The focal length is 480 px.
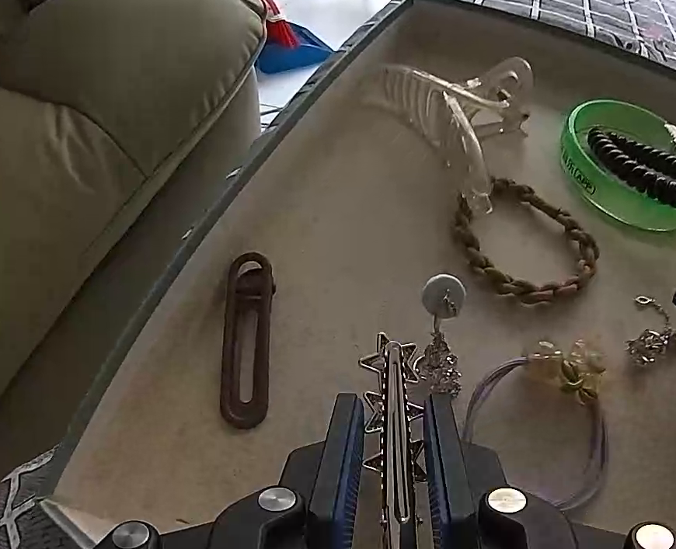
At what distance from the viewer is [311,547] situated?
74 mm

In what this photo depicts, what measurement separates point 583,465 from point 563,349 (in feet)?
0.133

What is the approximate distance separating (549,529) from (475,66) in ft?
0.793

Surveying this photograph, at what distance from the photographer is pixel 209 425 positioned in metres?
0.141

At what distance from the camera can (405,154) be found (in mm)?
202

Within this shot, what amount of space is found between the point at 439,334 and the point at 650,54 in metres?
0.294

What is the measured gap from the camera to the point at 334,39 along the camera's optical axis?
135.7 centimetres

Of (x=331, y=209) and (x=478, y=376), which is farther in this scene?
(x=331, y=209)

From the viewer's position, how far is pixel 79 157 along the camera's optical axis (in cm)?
37.6

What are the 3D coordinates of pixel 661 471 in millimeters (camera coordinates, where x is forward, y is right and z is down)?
(120, 103, 64)

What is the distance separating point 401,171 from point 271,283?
74mm

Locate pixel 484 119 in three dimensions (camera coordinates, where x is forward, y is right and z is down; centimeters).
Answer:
(19.4, 6.2, -6.8)

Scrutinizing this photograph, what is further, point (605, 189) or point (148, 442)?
point (605, 189)

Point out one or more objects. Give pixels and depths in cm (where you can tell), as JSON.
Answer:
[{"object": "brown clip", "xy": [246, 341], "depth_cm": 15.5}, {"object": "silver star-studded hair clip", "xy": [392, 438], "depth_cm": 11.4}, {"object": "grey tray", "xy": [312, 189], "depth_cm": 19.1}, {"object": "braided band", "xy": [526, 244]}]

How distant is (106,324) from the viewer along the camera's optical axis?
0.448m

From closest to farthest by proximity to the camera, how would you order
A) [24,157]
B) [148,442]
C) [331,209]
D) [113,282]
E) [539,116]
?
[148,442] → [331,209] → [539,116] → [24,157] → [113,282]

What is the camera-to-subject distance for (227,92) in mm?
455

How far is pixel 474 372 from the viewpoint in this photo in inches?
5.70
